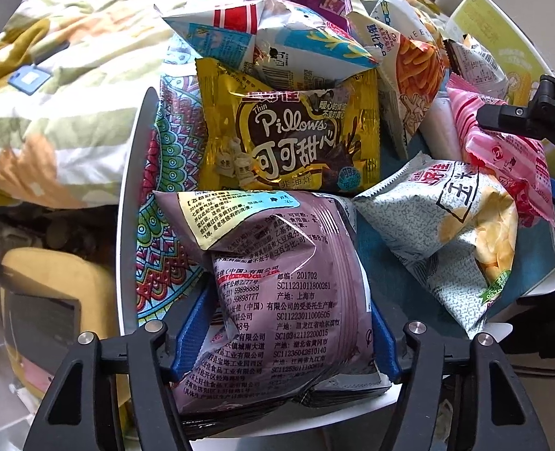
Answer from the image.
Distance, the surface at <414, 217> to the surface at <409, 15>?
[A] 26 centimetres
[B] 16 centimetres
-> [B] 16 centimetres
What's the as-the-crow-flies distance from the surface at <345, 133> to the surface at <425, 363>?
[A] 12 centimetres
[B] 23 centimetres
[C] 6 centimetres
-> [A] 12 centimetres
Distance between the surface at <110, 176> and the surface at <376, 329> please
[A] 44 centimetres
[B] 95 centimetres
-> [A] 44 centimetres
